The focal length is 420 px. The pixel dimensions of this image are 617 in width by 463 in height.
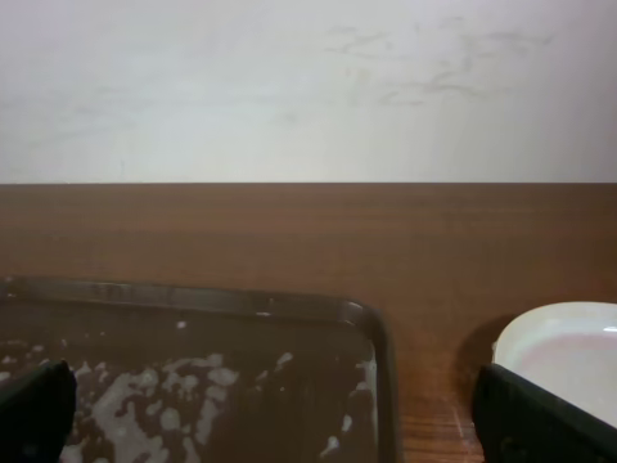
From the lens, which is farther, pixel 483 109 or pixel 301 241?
pixel 483 109

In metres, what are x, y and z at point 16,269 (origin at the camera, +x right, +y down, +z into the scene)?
(-0.330, 0.043, 0.441)

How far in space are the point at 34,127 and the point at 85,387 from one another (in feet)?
1.63

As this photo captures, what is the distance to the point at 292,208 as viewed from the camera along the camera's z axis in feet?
1.84

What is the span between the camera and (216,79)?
57.1cm

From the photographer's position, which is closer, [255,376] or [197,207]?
[255,376]

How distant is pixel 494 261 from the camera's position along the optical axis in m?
0.45

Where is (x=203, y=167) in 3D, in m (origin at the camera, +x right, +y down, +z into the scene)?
(-0.163, -0.099, 0.636)

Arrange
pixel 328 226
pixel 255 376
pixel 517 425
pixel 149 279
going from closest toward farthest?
pixel 517 425 < pixel 255 376 < pixel 149 279 < pixel 328 226

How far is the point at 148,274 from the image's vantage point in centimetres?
43.2

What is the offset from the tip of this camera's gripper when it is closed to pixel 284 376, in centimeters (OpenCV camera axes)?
(-0.9, 7.3, 21.5)

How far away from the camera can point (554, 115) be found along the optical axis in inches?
22.76

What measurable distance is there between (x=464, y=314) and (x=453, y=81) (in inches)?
13.10

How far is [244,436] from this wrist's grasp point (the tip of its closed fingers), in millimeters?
200

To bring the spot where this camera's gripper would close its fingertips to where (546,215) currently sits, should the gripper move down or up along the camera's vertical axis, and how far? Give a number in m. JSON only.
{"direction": "up", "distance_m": 0.054}

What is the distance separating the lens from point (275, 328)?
0.36 metres

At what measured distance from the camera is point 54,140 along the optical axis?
622mm

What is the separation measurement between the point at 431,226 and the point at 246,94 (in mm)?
307

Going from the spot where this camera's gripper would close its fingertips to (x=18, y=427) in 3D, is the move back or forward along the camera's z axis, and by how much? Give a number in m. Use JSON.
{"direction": "back", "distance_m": 0.023}

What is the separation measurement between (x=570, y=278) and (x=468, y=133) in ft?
0.83

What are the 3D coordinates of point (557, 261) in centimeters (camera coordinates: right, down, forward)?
(25.1, 3.1, 44.4)

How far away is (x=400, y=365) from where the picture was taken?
0.32 m

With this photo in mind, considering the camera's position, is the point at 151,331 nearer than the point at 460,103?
Yes

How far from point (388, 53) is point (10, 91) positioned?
0.56 meters

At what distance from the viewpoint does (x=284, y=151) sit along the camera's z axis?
2.030ft

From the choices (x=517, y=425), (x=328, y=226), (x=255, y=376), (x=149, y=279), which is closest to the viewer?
(x=517, y=425)

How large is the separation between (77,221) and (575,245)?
1.977 ft
